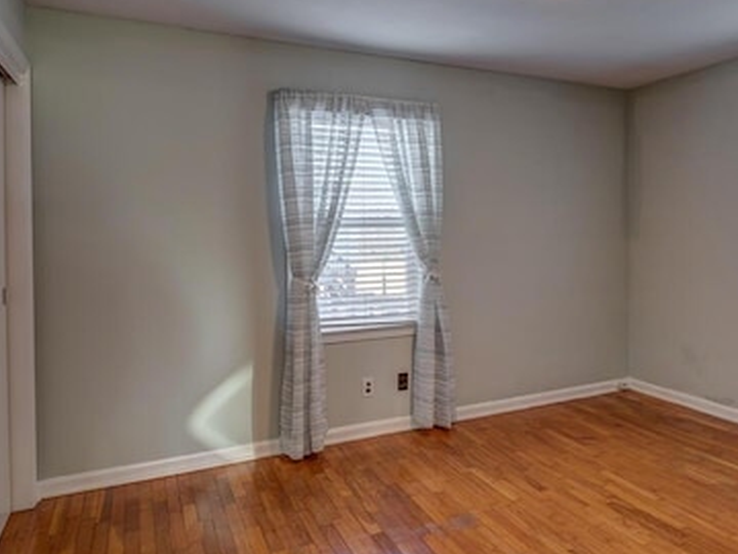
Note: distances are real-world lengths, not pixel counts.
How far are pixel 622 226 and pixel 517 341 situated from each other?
1.30 m

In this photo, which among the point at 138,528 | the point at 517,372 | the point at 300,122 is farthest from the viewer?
the point at 517,372

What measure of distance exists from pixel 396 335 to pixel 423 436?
655 millimetres

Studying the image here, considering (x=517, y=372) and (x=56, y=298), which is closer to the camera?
(x=56, y=298)

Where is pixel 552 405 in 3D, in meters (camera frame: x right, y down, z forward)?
(1.36, 0.94, 4.64)

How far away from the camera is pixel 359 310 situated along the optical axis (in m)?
4.14

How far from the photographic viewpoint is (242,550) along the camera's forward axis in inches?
114

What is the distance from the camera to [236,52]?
3.75m

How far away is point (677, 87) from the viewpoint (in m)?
4.25

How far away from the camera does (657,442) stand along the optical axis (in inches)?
148

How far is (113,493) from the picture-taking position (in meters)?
3.58

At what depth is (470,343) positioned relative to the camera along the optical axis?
4.44 m

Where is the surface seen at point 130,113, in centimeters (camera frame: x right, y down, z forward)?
(-123, -87, 357)

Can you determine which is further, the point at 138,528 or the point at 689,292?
the point at 689,292

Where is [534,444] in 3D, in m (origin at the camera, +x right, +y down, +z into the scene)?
(1.02, 1.01, 3.87)

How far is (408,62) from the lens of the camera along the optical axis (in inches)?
162

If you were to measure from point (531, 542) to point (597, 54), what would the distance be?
286 centimetres

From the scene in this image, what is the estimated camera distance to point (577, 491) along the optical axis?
10.4 ft

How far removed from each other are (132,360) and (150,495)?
689 millimetres

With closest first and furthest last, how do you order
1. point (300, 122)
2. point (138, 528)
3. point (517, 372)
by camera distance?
point (138, 528)
point (300, 122)
point (517, 372)

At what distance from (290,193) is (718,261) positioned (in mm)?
2842

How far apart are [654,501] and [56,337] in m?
3.06

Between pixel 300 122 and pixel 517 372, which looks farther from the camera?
pixel 517 372
